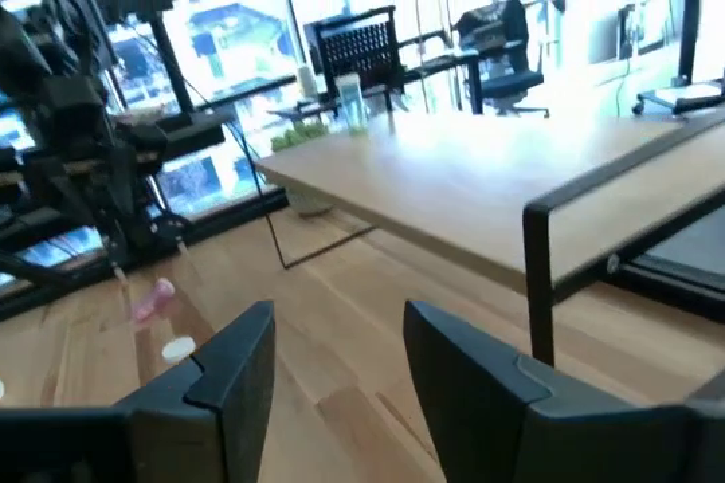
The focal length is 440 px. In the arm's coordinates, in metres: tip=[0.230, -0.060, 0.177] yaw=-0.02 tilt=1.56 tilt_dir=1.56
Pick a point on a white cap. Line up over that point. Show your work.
White cap: at (172, 349)
Spot straight below the gripper: below the picture
Offset right in the picture: about -0.157 m
Offset up in the picture: about 0.205 m
Picture right, in the arm's axes = (cos(yaw), sin(yaw)) = (cos(-0.02), sin(-0.02)) = (1.000, -0.020)
Picture up, in the arm's axes = (-sin(yaw), cos(yaw)) = (0.020, 1.000)
Move = offset right * picture right + offset up * picture up = -0.157 * (1.000, -0.020) + 0.205 * (0.020, 1.000) = (-0.153, 0.208) m
Target = tip + move = (0.230, -0.060) + (-0.153, 0.208) = (0.077, 0.148) m
Length of the move = sqrt((-0.153)^2 + 0.208^2) = 0.258 m
Lined up before moving (within 0.02 m)? 0.258 >= 0.02, so no
